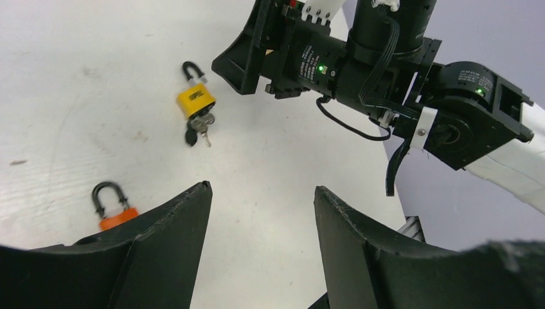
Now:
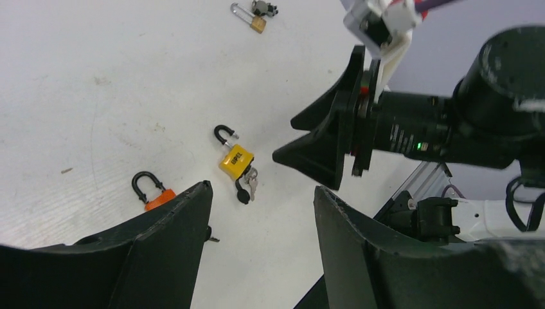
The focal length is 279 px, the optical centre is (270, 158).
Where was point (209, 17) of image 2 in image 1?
[225, 35]
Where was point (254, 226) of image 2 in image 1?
[216, 266]
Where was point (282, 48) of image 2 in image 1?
hidden
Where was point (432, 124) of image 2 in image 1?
moved
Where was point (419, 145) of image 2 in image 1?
moved
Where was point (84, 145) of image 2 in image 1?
[49, 138]
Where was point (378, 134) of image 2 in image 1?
moved
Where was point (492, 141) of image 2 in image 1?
moved
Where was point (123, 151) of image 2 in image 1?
[92, 154]
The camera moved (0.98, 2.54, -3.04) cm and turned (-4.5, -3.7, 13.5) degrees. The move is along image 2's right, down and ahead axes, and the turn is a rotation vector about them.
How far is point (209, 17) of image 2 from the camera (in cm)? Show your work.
Match in image 1: (225, 35)
Lens distortion: small
Corrected for the turn = (225, 35) rotated by (4.5, 3.7, -13.5) degrees = (211, 22)
Disparity in y = 22 - 17 = 5 px, too small to triangulate
Estimated depth ~ 49.9 cm
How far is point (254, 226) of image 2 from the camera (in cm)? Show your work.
Match in image 1: (216, 266)
Lens distortion: small
Corrected for the turn = (216, 266) rotated by (4.5, 3.7, -13.5) degrees = (259, 248)
Disparity in y = 248 - 226 = 22 px
Pixels from centre = 248 - 158 = 90 px
Depth = (focal length * move down - pixels from centre * move ahead) / disparity = (279 * 2.54 - 90 * (-3.04)) / 22 = (708.66 - (-273.6)) / 22 = 982.26 / 22 = 44.6 cm
